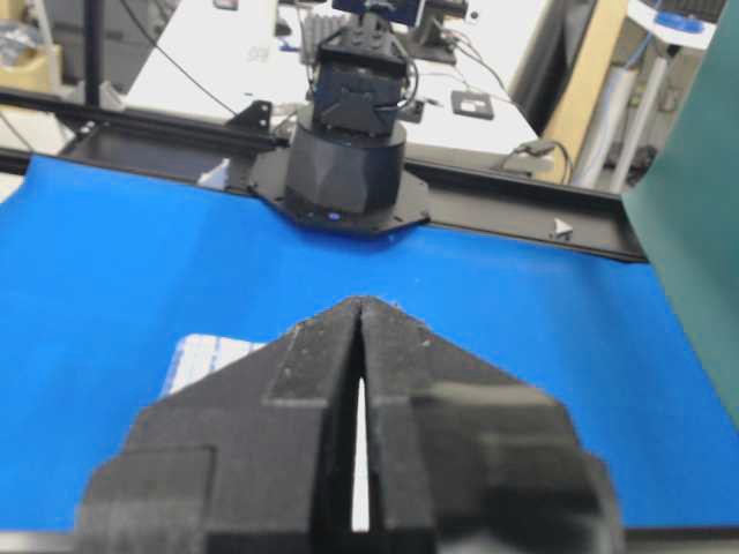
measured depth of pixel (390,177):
76.1 cm
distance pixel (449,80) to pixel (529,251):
67.5 cm
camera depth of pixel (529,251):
81.9 cm
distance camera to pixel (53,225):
69.2 cm
